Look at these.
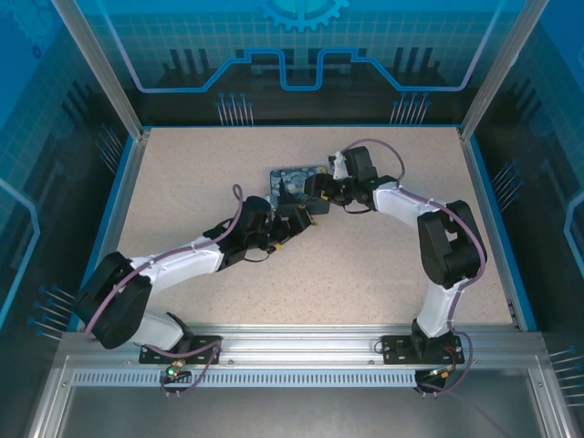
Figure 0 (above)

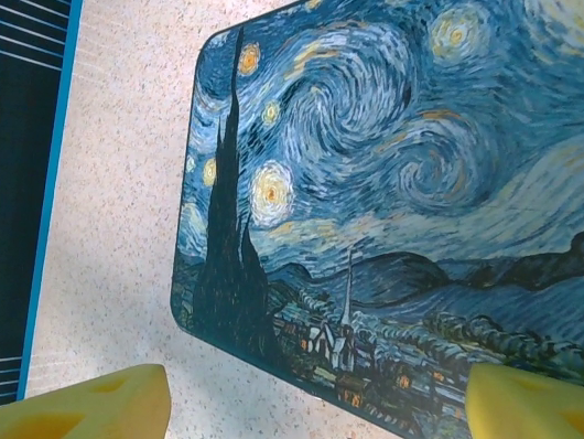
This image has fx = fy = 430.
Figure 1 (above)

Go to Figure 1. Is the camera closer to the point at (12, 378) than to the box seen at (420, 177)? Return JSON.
{"answer": false}

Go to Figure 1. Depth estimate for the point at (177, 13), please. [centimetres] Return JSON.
{"answer_cm": 37.7}

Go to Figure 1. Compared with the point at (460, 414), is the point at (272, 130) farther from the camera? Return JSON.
{"answer": true}

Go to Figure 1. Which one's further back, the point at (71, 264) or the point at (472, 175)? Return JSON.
{"answer": "point at (71, 264)"}

